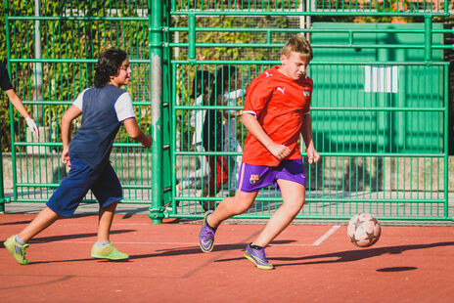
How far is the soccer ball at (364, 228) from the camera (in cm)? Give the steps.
Endpoints: (364, 212), (364, 247)
Real size ~ 28.1 cm
Size in the image = 247 - 212 = 35 px
Focal length ~ 1430 px
Distance = focal length * real size / size in the image = 1430 * 28.1 / 35 = 1148.1 cm
